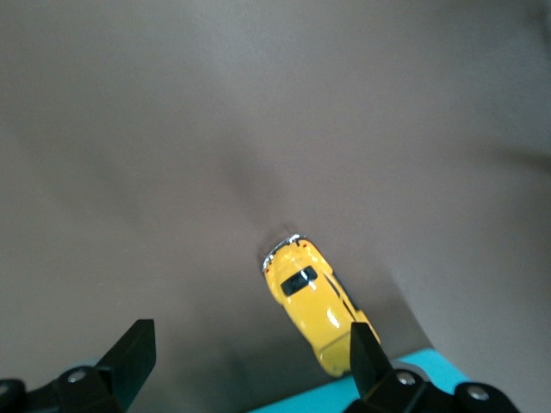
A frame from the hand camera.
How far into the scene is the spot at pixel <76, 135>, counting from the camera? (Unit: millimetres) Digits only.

239

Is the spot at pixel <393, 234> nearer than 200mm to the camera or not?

no

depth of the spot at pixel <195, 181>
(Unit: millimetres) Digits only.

244

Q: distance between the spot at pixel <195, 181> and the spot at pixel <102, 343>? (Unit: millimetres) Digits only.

148

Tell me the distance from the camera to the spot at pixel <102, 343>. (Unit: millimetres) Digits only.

257

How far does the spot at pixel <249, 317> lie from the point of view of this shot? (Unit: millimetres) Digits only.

257

